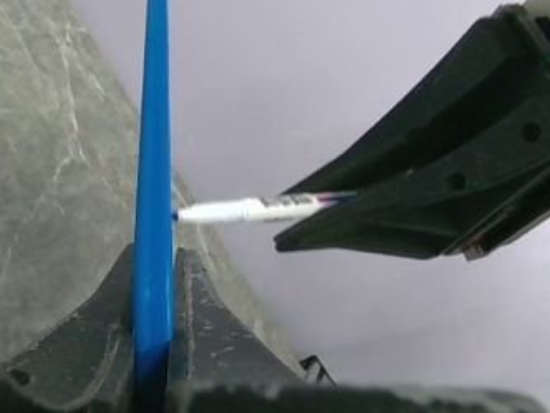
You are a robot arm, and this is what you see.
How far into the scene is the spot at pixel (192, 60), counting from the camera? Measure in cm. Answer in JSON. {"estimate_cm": 78.0}
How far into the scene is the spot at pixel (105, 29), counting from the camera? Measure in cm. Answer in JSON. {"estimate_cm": 79.6}
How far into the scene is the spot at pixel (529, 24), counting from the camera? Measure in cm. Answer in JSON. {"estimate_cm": 24.9}
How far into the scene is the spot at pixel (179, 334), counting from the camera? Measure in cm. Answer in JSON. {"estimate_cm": 9.3}
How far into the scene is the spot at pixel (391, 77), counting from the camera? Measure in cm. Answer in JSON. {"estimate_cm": 73.6}
